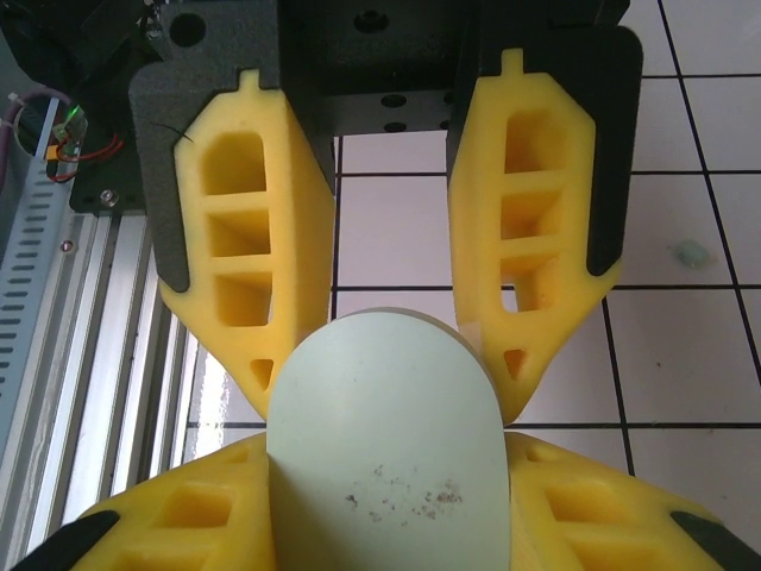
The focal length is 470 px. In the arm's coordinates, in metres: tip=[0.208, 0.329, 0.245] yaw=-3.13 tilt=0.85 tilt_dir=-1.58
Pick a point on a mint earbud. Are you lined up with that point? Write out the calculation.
Mint earbud: at (387, 428)
Spot straight below the gripper: (390, 463)
Error right in the picture: about -0.001 m
Error up in the picture: about 0.005 m
Picture right, in the arm's axes = (cos(yaw), sin(yaw)) = (cos(-3.13), sin(-3.13)) = (-1.000, -0.012)
Picture up, in the arm's axes = (-sin(yaw), cos(yaw)) = (0.012, -1.000)
Move = error right * picture right + error up * picture up = -0.001 * (-1.000, -0.012) + 0.005 * (0.012, -1.000) = (0.001, -0.005) m
Goal = tip + move = (0.208, 0.329) + (0.001, -0.005) = (0.209, 0.324) m
Distance to move = sqrt(0.001^2 + (-0.005)^2) = 0.005 m
Lined up (within 0.02 m)? 0.005 < 0.02, so yes
